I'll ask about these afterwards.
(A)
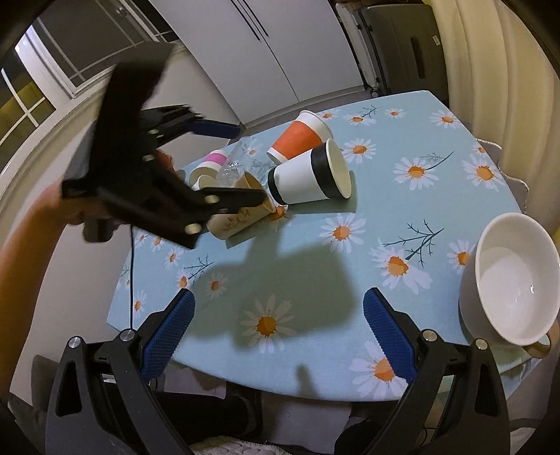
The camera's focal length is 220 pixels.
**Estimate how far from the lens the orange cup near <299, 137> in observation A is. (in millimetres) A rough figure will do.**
291 mm.

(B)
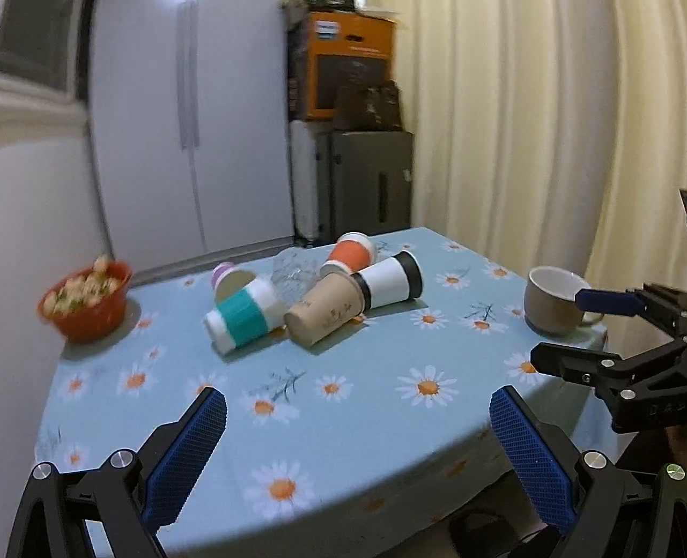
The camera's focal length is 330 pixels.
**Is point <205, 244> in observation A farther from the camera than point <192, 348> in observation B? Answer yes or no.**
No.

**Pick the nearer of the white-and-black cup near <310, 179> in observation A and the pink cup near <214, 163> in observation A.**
The white-and-black cup.

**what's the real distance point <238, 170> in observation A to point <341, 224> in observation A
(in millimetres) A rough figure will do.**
176 mm.

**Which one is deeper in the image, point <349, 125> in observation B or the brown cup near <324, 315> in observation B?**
Point <349, 125> in observation B.

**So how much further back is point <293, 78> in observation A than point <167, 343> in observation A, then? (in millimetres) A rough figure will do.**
1145 mm.

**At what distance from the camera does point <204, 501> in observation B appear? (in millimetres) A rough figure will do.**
213 mm.

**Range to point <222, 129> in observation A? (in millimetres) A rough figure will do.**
209 mm.

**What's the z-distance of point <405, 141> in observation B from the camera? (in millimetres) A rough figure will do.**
1333 mm.

